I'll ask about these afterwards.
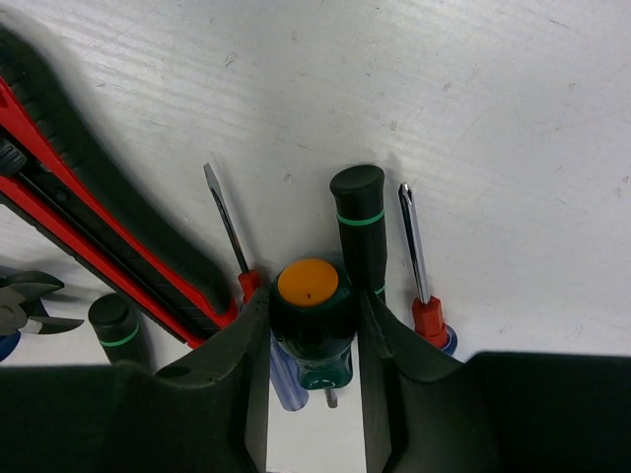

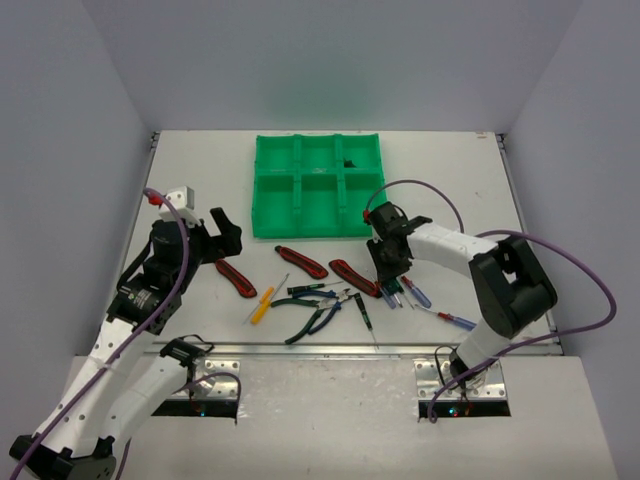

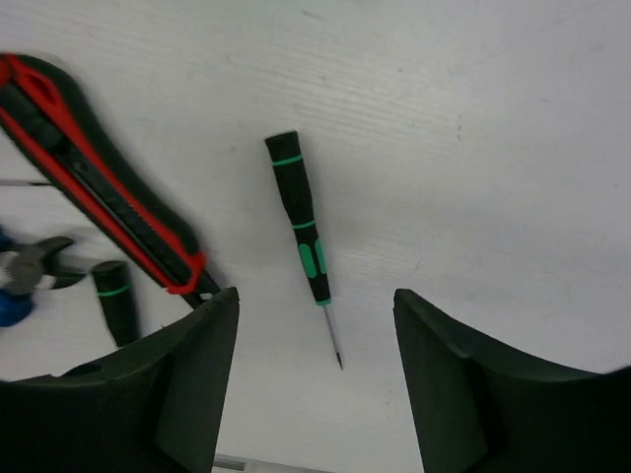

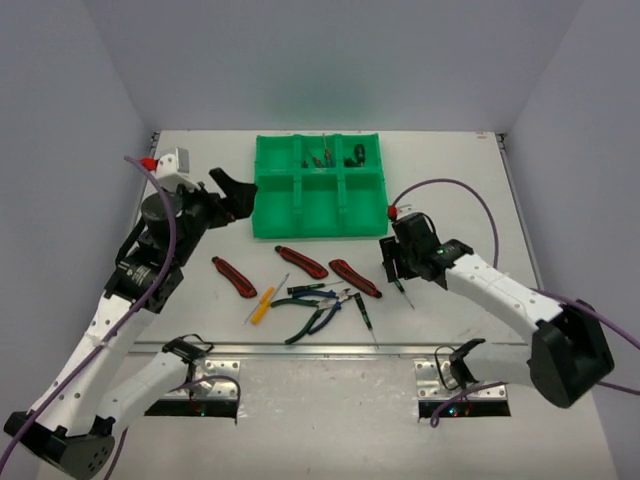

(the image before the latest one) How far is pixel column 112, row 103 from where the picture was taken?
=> 19.4cm.
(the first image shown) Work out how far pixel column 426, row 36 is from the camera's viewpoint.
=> 11.3cm.
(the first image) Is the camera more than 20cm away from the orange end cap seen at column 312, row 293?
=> Nope.
